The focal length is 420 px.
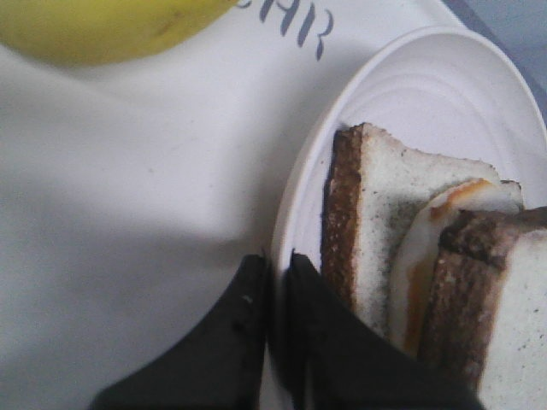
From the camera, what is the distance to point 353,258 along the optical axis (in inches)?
5.29

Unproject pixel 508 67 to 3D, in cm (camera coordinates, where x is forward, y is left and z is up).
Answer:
(18.8, -10.5, 5.3)

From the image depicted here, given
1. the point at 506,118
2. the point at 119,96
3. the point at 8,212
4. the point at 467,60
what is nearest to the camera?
the point at 8,212

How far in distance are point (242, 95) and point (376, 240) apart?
0.077 meters

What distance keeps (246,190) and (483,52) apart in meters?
0.116

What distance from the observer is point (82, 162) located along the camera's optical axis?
12.1cm

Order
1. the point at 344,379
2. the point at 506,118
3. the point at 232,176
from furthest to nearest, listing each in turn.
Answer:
the point at 506,118, the point at 232,176, the point at 344,379

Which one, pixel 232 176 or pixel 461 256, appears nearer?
pixel 461 256

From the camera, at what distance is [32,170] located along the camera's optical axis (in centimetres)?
11.2

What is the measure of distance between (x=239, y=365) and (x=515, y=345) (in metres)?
0.103

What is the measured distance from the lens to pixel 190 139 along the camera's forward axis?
0.147 m

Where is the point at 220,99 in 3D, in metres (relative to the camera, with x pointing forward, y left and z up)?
(0.159, 0.020, 0.033)

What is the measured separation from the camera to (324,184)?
14.7cm

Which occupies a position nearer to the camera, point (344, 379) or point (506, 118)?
point (344, 379)

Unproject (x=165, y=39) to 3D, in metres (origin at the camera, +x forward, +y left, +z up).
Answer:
(0.112, 0.029, 0.039)

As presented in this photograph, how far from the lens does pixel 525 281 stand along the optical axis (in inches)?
4.98

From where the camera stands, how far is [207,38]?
160 millimetres

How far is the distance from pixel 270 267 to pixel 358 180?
4.2cm

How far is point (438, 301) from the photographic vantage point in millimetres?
130

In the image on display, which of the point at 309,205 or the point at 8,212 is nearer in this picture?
the point at 8,212

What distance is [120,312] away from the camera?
12.1 cm

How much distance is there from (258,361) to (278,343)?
0.066 ft
